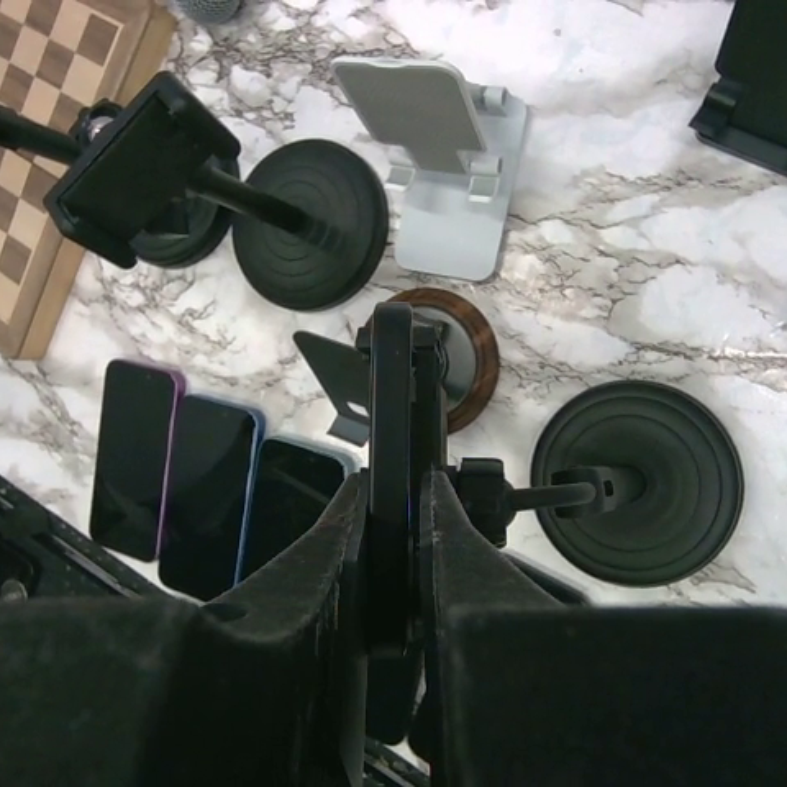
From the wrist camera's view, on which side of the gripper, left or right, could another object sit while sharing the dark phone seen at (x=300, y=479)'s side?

Left

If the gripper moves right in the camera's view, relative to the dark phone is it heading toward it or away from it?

Away from it

